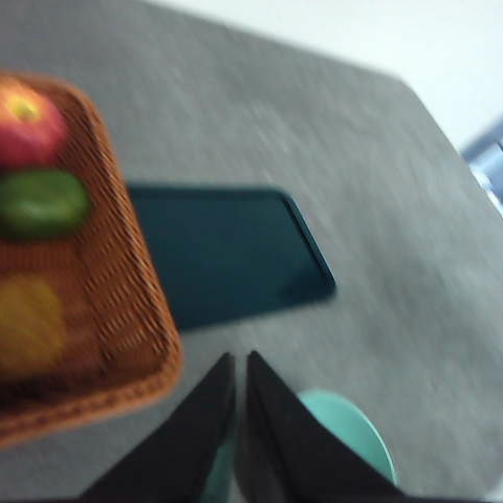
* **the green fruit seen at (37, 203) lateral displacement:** Left by 14.7 centimeters
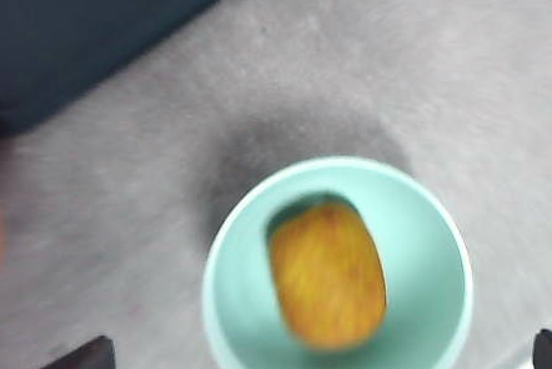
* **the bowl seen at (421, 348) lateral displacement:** Right by 4.6 centimeters
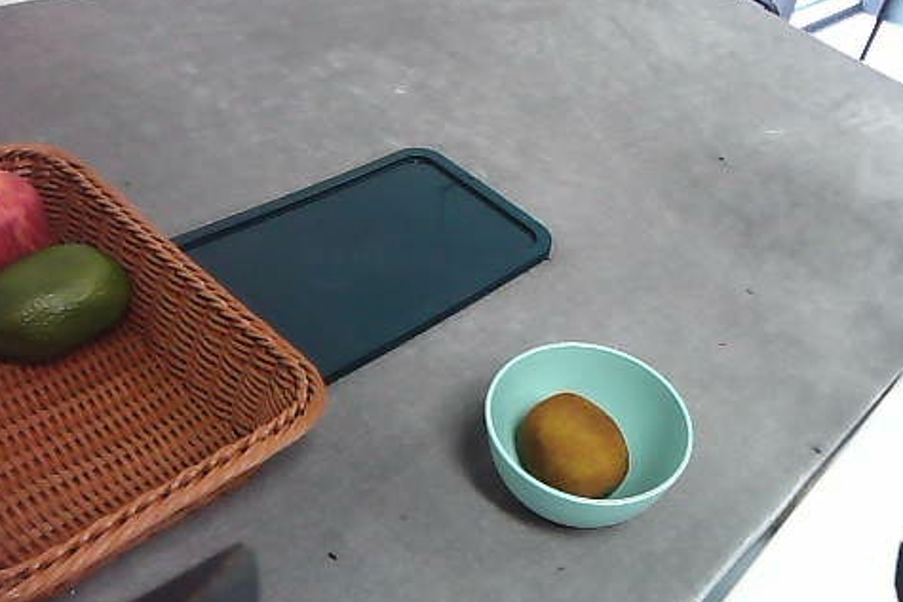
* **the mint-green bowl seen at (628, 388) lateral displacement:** Right by 2.9 centimeters
